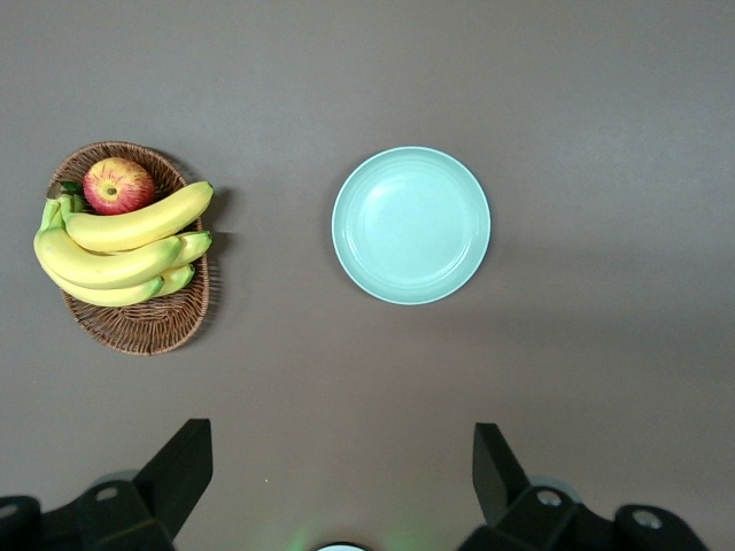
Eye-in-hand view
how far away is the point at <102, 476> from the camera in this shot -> Approximately 68.5 centimeters.
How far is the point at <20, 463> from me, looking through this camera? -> The camera is 68.4 centimeters from the point at <20, 463>.
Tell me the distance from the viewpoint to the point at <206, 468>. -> About 14.8 centimeters.
